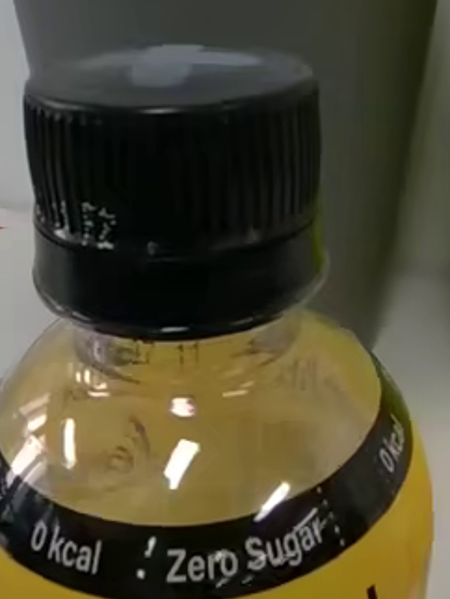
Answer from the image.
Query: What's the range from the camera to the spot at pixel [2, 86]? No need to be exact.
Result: Around 52 centimetres.
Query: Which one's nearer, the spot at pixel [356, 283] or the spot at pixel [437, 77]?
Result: The spot at pixel [356, 283].
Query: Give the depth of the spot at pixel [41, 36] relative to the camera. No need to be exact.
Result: Around 30 centimetres.
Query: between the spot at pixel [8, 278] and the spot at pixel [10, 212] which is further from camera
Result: The spot at pixel [10, 212].
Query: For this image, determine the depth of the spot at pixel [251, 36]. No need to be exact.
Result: Around 25 centimetres.
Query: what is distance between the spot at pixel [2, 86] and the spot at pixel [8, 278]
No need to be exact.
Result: Around 14 centimetres.
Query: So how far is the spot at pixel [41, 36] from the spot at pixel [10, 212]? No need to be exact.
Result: Around 29 centimetres.
